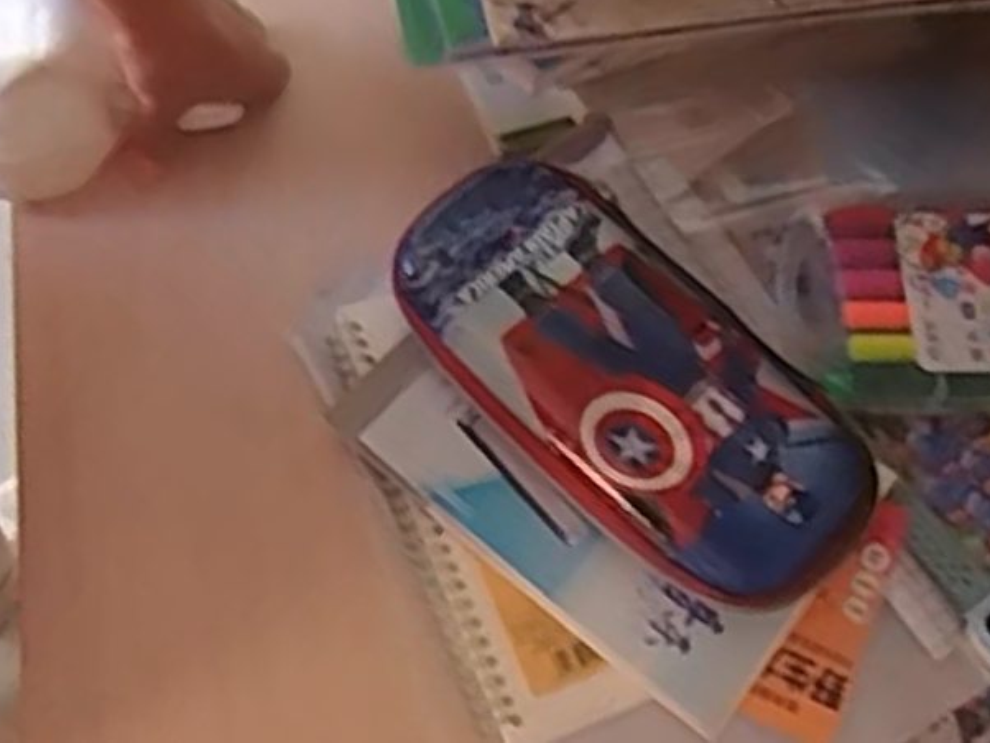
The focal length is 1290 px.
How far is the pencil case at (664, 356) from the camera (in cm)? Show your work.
Edges: (433, 200), (831, 571)
Real size ≈ 23.1 cm
Apparent size = √((831 - 433)² + (571 - 200)²) = 544 px
Depth = focal length · real size / apparent size = 1290 · 23.1 / 544 = 54.8 cm
